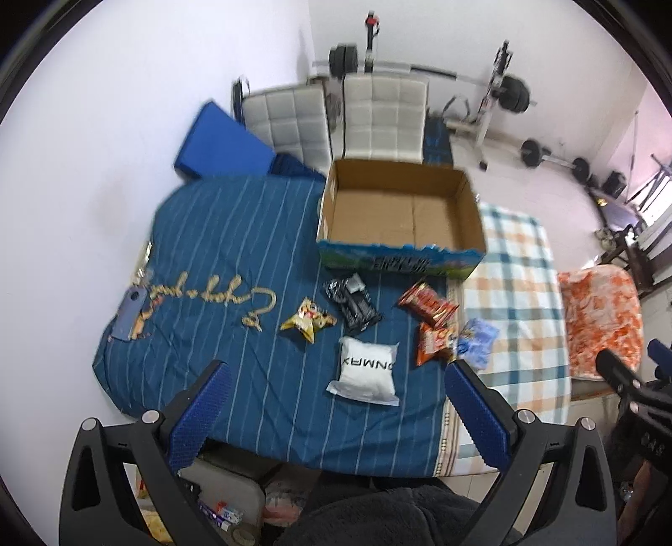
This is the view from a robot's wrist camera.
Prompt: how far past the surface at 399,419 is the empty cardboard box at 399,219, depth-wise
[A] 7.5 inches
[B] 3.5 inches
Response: [A]

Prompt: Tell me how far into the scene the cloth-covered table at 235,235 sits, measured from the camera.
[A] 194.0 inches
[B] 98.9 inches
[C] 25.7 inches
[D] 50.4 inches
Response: [C]

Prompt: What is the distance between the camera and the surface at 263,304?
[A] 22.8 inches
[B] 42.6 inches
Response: [A]

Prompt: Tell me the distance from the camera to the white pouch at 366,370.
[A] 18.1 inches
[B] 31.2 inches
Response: [A]

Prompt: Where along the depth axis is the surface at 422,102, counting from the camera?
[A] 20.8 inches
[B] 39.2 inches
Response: [B]

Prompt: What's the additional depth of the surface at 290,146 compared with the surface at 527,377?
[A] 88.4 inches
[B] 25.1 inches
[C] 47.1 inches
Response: [B]

